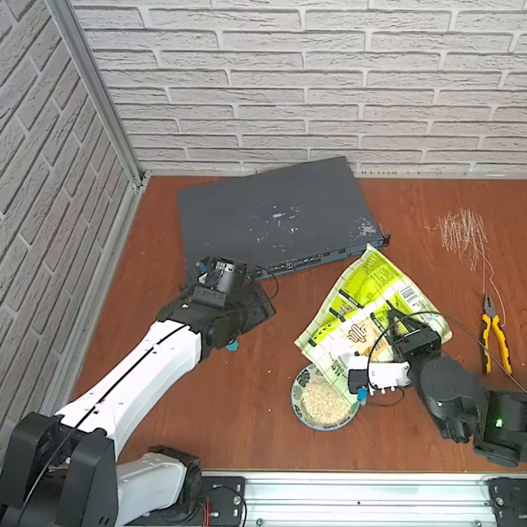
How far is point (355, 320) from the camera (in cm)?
74.3
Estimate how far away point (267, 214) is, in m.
1.09
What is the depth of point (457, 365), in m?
0.57
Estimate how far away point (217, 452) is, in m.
0.81
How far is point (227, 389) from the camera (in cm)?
87.9
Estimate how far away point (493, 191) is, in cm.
121.4
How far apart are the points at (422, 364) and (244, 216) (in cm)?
59.1
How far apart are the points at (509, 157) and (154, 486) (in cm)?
107.9
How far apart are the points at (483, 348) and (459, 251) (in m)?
0.24
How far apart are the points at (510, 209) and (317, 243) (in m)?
0.51
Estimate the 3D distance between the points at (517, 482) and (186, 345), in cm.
58.4
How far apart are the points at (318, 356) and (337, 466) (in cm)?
22.0
